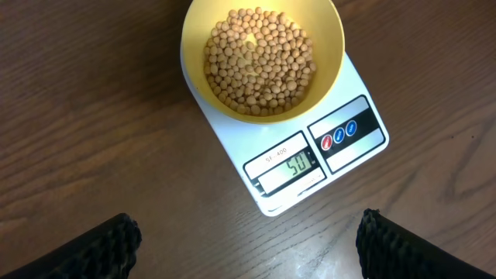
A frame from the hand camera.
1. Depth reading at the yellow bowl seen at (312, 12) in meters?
0.213 m
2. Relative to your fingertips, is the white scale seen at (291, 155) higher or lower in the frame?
higher
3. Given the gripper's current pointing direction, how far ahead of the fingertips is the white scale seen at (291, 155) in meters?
0.142 m
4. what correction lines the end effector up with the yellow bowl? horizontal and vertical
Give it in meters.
0.054 m to the right, 0.076 m up
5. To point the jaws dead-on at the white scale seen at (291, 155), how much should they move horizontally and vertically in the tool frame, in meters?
0.041 m to the right, 0.048 m down
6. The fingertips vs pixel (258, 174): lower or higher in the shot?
lower
